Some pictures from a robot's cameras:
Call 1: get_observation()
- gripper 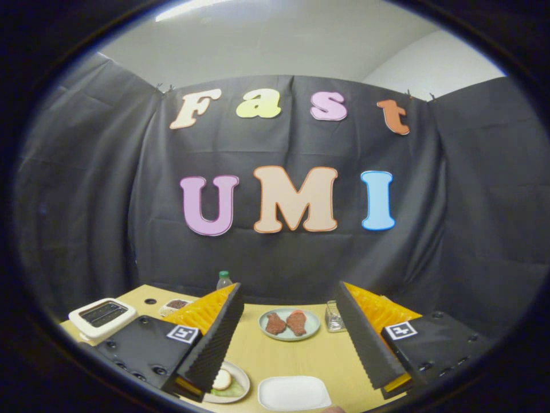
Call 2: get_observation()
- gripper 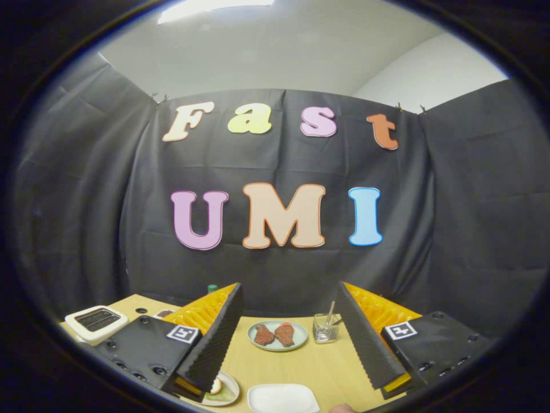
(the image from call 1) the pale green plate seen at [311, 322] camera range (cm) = 50.4
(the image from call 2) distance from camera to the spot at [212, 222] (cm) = 78.8
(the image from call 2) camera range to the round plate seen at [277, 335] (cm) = 48.3
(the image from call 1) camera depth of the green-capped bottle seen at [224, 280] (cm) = 52.5
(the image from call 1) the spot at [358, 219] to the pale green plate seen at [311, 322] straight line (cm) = 51.2
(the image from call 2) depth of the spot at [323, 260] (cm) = 75.9
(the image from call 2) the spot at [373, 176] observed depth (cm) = 79.2
